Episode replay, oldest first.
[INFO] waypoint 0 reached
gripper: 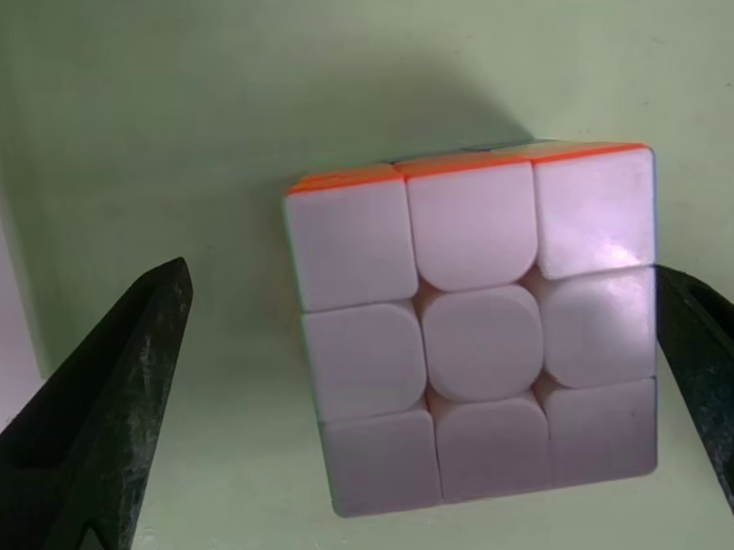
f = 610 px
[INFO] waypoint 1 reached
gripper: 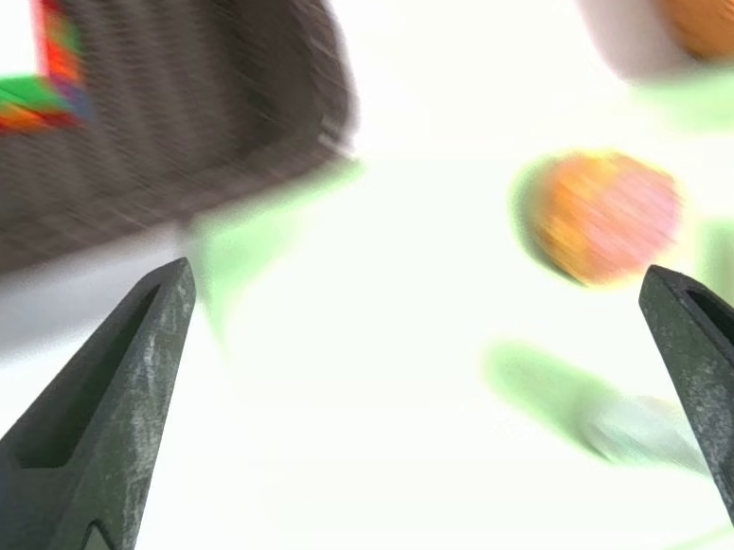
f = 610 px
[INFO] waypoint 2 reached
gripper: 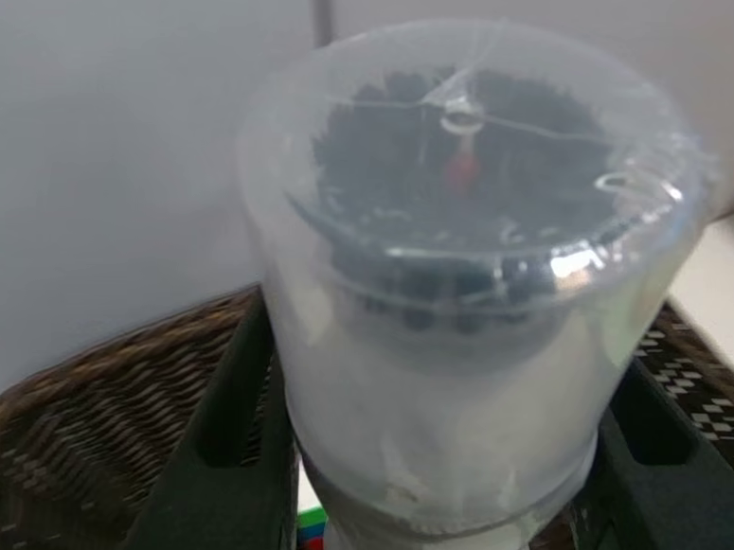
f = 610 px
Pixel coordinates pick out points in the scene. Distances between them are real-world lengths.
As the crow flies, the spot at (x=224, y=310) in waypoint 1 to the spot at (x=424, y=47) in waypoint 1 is 0.201m.
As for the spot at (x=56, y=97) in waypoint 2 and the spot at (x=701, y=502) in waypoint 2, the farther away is the spot at (x=56, y=97) in waypoint 2.
